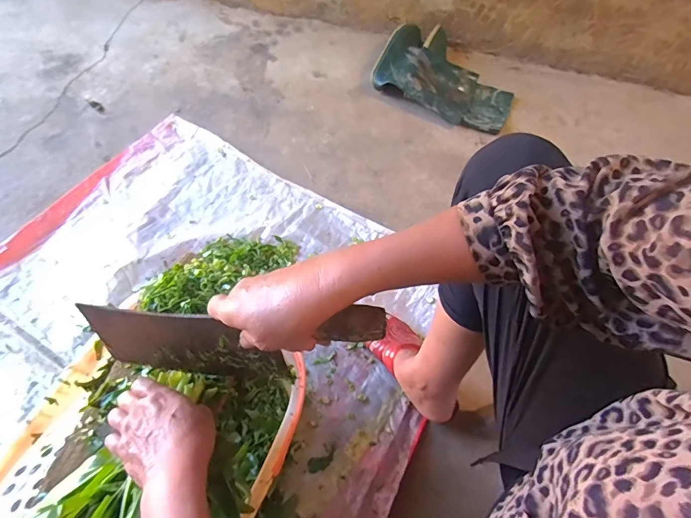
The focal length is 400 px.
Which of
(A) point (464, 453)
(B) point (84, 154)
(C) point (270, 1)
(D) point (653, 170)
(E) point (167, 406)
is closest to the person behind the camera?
(D) point (653, 170)

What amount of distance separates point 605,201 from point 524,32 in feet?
3.49

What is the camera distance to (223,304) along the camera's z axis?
33.8cm

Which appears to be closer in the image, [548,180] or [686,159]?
[548,180]

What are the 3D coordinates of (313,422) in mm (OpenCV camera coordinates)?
(-56, 289, 707)

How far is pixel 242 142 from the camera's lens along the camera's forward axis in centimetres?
104.2

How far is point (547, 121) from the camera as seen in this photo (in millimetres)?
1140

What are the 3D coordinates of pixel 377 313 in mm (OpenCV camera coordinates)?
(27, 46, 340)

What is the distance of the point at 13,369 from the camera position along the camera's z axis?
73.0cm

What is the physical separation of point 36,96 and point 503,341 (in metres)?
1.31

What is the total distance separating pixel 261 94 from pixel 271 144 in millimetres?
194

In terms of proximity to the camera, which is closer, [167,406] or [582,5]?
[167,406]

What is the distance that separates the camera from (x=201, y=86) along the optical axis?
113.1cm

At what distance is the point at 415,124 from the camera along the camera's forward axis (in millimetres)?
1097

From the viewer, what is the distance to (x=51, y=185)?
93.7 cm

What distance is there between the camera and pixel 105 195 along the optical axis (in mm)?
936

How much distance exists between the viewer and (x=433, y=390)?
634 millimetres

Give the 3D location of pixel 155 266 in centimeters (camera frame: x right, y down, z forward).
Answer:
(-39.4, 1.6, 83.0)

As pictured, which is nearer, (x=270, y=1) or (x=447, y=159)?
(x=447, y=159)

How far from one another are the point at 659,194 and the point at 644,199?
0.01m

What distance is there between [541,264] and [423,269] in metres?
0.09

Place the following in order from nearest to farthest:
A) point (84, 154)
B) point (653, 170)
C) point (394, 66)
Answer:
point (653, 170)
point (84, 154)
point (394, 66)

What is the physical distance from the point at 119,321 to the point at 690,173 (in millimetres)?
463
